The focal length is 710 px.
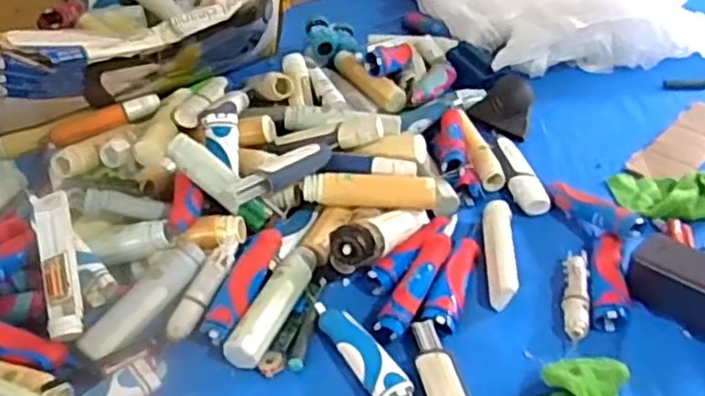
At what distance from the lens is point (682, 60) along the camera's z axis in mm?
1041

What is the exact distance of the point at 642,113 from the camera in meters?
0.959

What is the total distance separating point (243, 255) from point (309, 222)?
9.8 cm

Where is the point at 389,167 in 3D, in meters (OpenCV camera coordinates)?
(0.040, -0.033, 0.777)

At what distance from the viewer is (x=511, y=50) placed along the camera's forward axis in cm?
101.4

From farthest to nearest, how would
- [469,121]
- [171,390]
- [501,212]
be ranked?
[469,121], [501,212], [171,390]

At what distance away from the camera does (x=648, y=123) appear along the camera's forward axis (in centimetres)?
93.9

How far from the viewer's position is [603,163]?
879mm

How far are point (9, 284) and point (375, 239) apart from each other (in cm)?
36.4

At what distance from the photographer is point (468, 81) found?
3.215 ft

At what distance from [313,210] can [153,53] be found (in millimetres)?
266

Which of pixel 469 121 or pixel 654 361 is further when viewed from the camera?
pixel 469 121

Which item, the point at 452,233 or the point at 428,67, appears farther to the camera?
the point at 428,67

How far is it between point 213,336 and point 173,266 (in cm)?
8.0

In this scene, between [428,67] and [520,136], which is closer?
[520,136]

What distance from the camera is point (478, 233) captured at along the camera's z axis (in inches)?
30.56

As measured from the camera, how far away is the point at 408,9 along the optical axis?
1232mm

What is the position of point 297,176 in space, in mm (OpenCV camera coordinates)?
(-60, -23, 768)

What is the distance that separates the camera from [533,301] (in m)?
0.698

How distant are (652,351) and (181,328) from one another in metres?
0.435

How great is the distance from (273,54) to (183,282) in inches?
19.43

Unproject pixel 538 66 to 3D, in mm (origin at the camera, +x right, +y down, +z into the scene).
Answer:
(267, -189, 1019)

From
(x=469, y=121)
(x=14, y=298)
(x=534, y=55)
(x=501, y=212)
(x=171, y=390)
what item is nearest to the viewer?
(x=171, y=390)
